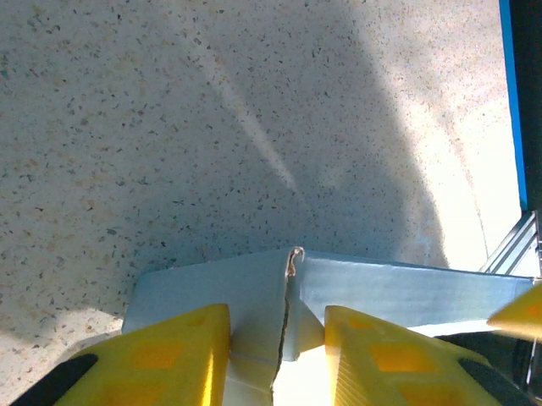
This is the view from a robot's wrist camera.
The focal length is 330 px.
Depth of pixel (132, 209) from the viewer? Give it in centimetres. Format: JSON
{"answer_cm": 18.2}

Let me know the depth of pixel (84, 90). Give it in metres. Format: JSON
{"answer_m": 0.166}

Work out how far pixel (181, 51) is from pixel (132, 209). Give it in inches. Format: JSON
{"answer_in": 3.8}

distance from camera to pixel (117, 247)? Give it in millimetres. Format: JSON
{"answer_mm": 178}

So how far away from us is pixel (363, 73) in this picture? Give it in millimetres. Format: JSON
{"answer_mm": 295}

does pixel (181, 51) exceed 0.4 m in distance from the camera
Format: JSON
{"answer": false}

